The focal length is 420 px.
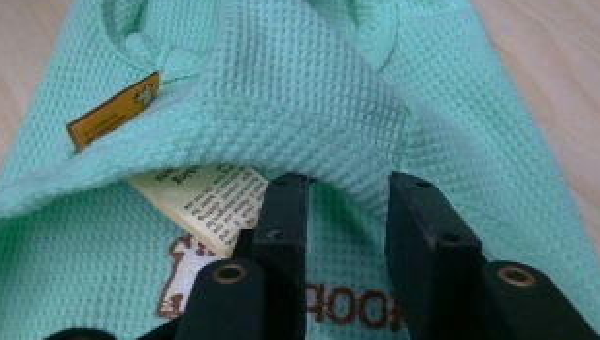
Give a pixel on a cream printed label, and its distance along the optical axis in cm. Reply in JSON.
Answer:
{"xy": [208, 201], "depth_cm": 10.3}

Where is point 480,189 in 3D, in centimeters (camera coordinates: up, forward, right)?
(-0.5, 10.3, 4.5)

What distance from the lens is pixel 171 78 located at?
5.17 inches

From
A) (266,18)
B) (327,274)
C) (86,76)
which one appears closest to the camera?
(327,274)

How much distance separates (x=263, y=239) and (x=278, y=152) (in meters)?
0.032

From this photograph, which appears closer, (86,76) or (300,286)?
(300,286)

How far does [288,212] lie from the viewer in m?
0.076

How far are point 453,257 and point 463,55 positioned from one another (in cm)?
8.4

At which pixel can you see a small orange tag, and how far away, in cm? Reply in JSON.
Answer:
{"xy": [115, 115], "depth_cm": 11.6}

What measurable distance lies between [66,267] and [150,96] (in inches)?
2.03

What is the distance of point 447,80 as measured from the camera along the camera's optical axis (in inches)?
4.91

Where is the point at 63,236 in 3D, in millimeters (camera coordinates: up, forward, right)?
(-17, 107, -60)

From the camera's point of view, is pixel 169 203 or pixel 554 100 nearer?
pixel 169 203

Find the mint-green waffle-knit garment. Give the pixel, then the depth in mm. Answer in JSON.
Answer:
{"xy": [303, 100], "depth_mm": 104}

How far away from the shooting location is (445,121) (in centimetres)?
11.7

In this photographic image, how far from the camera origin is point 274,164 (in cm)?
9.5

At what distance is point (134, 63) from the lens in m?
0.135

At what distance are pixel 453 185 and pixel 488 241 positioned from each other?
1.6 centimetres

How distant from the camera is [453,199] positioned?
0.102 meters

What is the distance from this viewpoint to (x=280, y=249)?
65 mm
